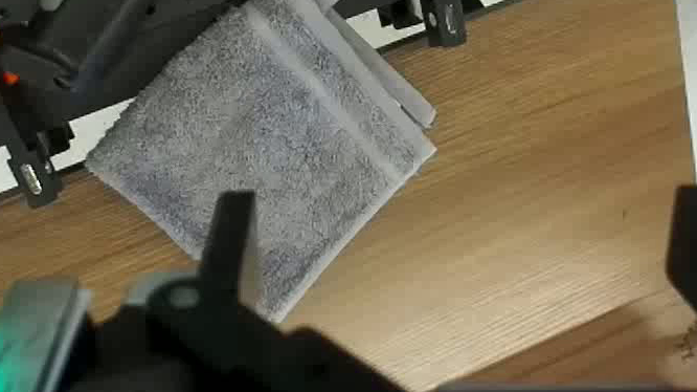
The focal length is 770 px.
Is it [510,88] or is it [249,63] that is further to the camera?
[510,88]

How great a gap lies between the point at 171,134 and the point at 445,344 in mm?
282

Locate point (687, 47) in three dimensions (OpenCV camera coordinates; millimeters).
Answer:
(599, -263, 1351)

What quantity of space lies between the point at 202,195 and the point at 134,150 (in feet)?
0.181

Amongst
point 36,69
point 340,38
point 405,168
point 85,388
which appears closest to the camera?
point 85,388

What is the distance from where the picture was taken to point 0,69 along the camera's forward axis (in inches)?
17.06

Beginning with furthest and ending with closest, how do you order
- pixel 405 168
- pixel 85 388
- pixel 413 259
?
pixel 413 259 → pixel 405 168 → pixel 85 388

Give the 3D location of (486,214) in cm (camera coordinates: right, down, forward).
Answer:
(10.4, 1.3, 58.6)

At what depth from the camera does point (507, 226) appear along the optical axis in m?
0.596

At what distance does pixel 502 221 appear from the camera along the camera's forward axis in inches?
23.33

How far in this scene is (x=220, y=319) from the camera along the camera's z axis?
11.0 cm

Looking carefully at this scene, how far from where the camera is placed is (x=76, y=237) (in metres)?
0.510

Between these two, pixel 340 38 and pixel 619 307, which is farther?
pixel 619 307

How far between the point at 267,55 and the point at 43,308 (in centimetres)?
37.7

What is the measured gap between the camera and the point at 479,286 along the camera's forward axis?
0.611 metres

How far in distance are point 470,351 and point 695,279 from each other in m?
0.493

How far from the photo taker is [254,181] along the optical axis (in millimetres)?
515

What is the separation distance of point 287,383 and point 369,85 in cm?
40.9

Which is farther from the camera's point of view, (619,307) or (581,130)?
(619,307)

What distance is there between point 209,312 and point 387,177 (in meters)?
0.416

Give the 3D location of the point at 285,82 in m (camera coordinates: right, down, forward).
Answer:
(-0.040, -0.072, 0.482)

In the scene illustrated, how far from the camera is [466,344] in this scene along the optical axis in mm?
630

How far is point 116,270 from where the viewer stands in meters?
0.528
